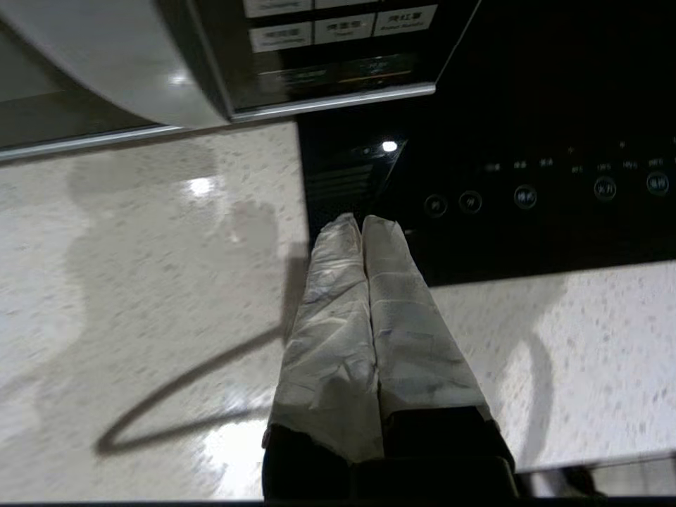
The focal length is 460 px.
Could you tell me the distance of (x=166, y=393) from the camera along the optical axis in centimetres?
23.7

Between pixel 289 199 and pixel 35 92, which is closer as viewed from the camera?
pixel 35 92

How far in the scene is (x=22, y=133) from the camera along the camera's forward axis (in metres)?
0.210

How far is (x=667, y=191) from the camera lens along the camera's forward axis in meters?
0.265

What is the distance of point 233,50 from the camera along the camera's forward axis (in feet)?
0.549

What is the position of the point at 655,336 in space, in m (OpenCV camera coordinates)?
(0.174, 0.046, 0.258)

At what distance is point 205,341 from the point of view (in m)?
0.242

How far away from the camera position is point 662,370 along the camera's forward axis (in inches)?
10.06

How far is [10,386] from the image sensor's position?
0.761 feet

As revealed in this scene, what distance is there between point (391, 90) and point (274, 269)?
10.9cm

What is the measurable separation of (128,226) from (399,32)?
171 mm

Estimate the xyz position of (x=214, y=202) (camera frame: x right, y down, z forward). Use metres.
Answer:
(-0.069, -0.028, 0.252)

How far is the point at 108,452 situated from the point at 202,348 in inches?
2.85

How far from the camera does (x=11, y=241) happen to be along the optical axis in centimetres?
24.2

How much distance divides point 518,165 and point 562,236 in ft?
0.153

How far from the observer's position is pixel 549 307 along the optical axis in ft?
0.838

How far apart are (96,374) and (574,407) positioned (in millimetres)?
257

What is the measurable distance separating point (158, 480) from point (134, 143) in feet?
0.602

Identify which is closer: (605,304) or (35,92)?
(35,92)

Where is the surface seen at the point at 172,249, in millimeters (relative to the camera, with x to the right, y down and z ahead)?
(-91, -2, 247)
